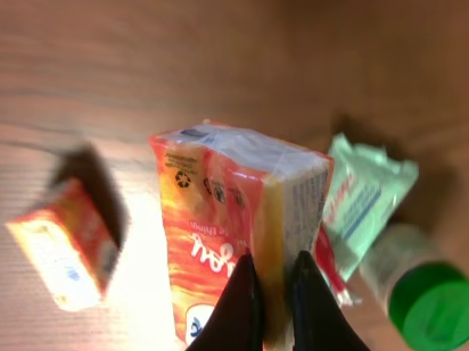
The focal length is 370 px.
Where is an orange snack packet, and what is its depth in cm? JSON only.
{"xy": [62, 236], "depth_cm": 22.9}
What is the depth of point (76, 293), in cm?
24.1
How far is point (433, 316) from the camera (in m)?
0.258
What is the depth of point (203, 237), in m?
0.110
